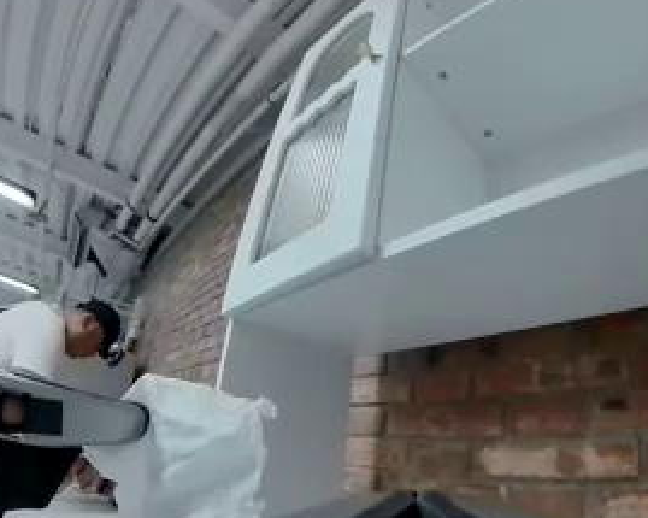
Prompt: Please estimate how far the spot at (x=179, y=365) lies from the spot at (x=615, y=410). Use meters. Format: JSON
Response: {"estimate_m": 1.76}

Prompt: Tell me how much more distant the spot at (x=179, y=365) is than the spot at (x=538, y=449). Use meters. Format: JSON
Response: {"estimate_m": 1.32}

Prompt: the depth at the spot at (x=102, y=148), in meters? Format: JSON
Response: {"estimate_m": 2.81}

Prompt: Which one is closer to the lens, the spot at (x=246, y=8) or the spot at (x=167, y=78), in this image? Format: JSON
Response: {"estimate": "spot at (x=246, y=8)"}

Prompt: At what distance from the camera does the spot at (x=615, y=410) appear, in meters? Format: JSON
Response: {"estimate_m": 0.32}

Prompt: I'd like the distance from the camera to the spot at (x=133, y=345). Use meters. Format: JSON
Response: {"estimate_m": 2.64}

